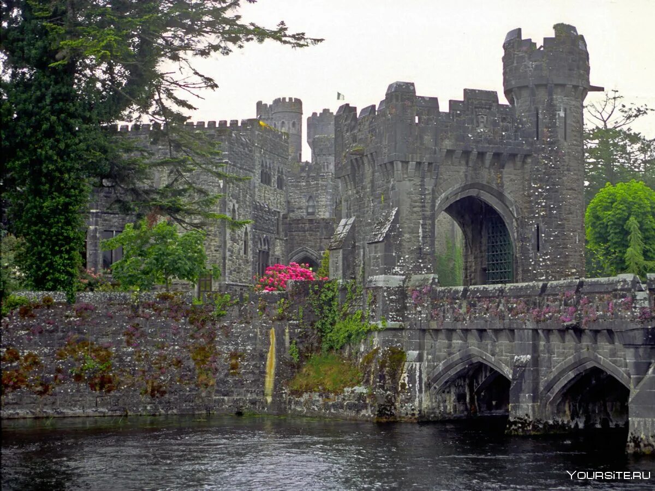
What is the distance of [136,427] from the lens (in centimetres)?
2967

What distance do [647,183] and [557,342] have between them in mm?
33472

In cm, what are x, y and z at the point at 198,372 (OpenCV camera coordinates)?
(-411, 406, 3325)

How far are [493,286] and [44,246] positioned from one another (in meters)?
13.4

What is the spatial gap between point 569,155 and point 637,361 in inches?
491

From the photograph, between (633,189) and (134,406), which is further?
(633,189)

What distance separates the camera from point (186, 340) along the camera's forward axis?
109ft

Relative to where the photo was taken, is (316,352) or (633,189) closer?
(316,352)

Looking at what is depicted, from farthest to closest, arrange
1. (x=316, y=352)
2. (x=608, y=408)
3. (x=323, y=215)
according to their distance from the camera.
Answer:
(x=323, y=215)
(x=316, y=352)
(x=608, y=408)

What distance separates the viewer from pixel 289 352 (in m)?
33.8

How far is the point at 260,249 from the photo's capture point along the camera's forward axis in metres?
60.0

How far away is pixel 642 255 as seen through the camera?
4725cm

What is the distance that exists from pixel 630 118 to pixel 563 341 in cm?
3768

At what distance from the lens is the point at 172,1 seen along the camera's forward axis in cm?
3209

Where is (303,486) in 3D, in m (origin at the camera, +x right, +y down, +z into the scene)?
(-0.48, 4.92, 21.16)

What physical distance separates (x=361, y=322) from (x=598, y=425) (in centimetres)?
806

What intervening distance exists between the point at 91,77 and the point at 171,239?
930 cm

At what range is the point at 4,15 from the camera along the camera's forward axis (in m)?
31.3

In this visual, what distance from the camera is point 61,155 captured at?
31.3 meters

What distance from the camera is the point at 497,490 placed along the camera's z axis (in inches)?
803

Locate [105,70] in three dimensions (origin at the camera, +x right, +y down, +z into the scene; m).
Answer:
(-6.98, -5.52, 32.72)

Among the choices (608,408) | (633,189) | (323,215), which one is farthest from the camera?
(323,215)
